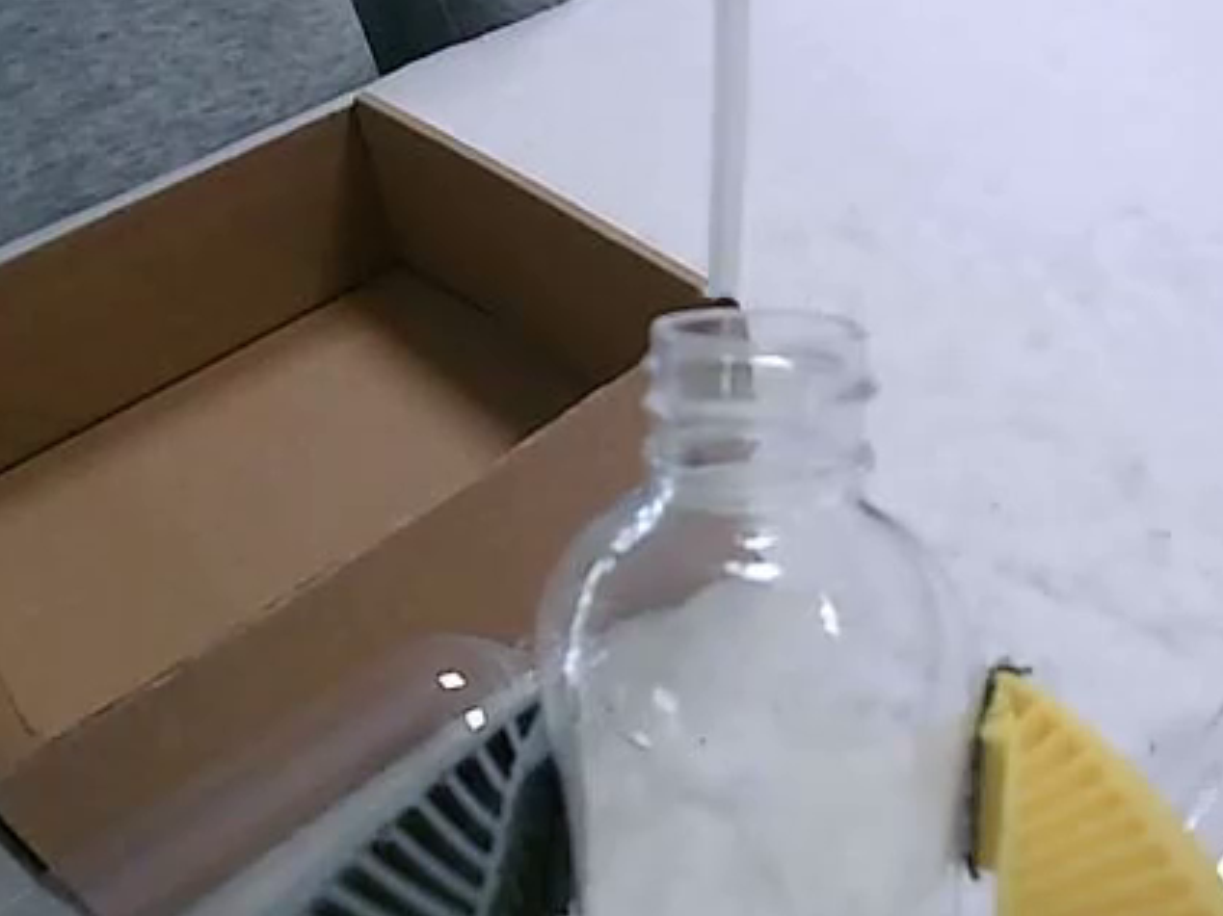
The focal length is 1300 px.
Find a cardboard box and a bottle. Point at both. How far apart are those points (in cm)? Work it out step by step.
Cardboard box: pixel (281, 423), depth ≈ 37.9 cm
Bottle: pixel (756, 677), depth ≈ 11.4 cm
Gap across the image ≈ 13.4 cm
Depth gap = 37.9 - 11.4 = 26.5 cm
Straight-line distance = sqrt(gap across the image^2 + depth gap^2) = sqrt(13.4^2 + 26.5^2) = 29.7 cm
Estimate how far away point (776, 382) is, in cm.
11.3
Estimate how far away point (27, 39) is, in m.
0.455
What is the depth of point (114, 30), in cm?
46.7
